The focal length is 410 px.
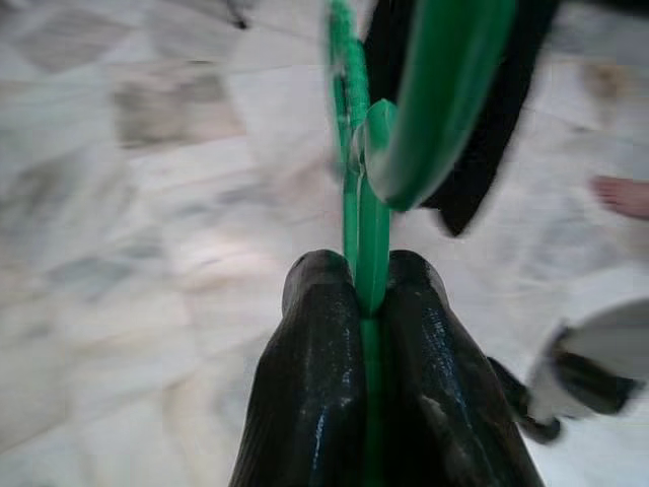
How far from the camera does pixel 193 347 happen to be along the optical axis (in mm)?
832

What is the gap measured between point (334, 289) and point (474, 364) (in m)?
0.03

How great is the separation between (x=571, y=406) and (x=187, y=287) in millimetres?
715

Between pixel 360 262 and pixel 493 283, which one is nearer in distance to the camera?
pixel 360 262

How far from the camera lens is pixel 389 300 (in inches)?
2.81

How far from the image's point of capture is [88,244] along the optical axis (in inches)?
36.14

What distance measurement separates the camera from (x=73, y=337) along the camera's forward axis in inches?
33.30

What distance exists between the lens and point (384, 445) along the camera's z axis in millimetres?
65

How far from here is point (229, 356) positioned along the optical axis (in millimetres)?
825

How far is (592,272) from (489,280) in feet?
0.76

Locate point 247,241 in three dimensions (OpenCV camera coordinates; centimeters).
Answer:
(-17.8, -0.3, 91.0)

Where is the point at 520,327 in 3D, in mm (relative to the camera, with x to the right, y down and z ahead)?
(400, 174, 847)

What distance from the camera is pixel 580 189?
98.6 centimetres

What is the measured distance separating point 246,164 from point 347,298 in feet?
3.17

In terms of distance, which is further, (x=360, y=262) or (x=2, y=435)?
(x=2, y=435)

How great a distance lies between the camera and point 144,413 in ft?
2.62

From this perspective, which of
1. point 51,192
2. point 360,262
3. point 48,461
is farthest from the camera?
point 51,192
